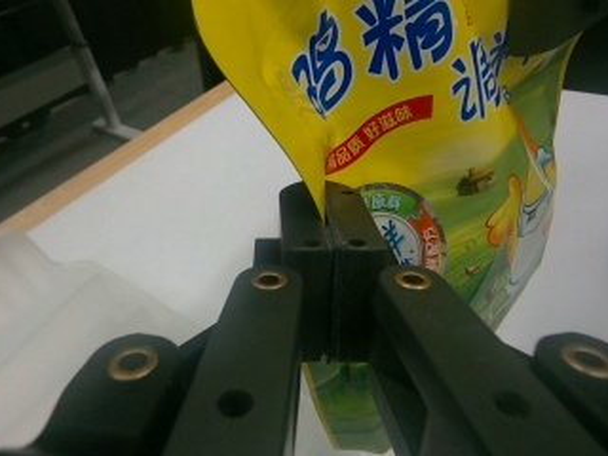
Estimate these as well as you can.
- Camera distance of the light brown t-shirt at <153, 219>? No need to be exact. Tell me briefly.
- This photo doesn't show any light brown t-shirt.
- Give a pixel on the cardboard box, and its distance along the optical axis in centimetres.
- There isn't a cardboard box in this view.
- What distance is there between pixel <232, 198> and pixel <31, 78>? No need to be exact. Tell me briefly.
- The distance is about 156 cm.
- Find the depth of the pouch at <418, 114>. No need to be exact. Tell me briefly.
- Depth: 11 cm.
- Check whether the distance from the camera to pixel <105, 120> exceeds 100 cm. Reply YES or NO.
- YES
